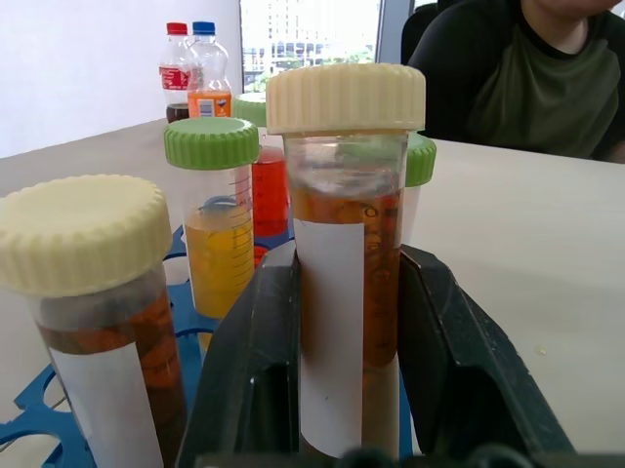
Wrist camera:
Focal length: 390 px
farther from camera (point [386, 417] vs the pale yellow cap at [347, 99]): point [386, 417]
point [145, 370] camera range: 0.087m
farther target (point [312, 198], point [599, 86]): point [599, 86]
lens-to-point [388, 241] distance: 0.078m
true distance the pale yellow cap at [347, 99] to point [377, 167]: 0.014m
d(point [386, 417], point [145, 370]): 0.057m
